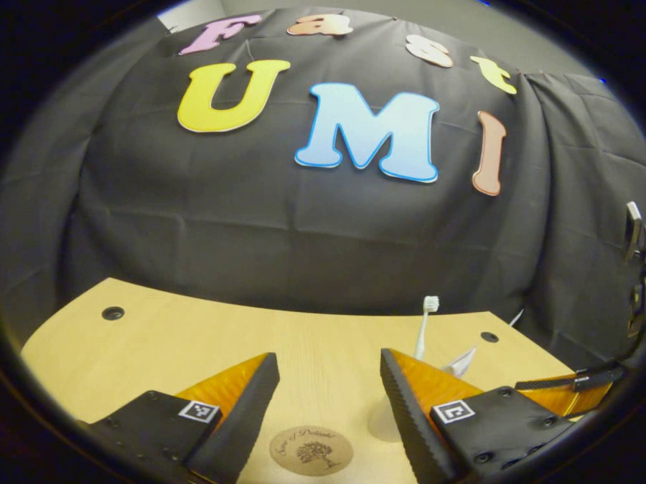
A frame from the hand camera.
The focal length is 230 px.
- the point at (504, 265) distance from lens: 57cm
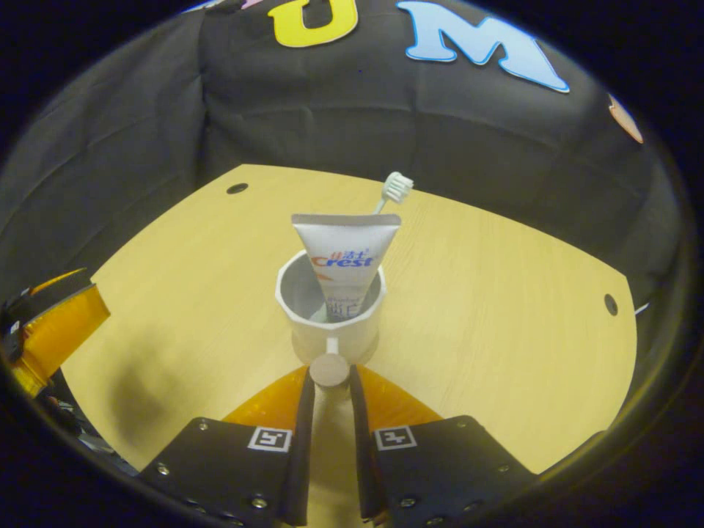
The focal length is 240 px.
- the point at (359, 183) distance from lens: 52cm
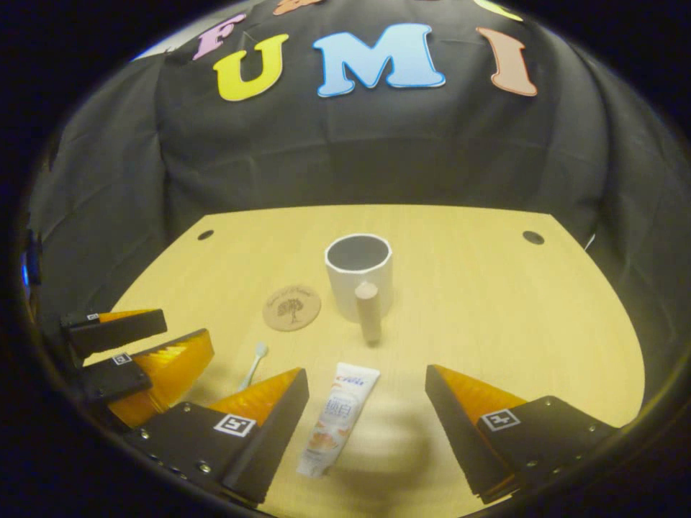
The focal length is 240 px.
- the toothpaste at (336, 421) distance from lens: 18cm
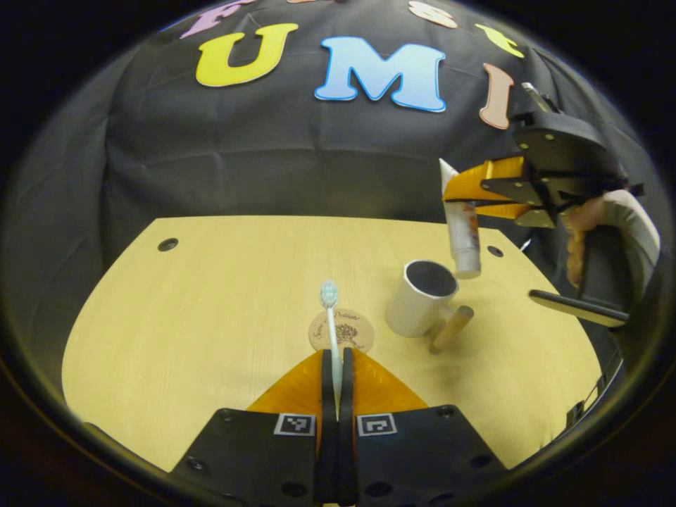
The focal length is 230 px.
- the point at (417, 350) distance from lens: 30cm
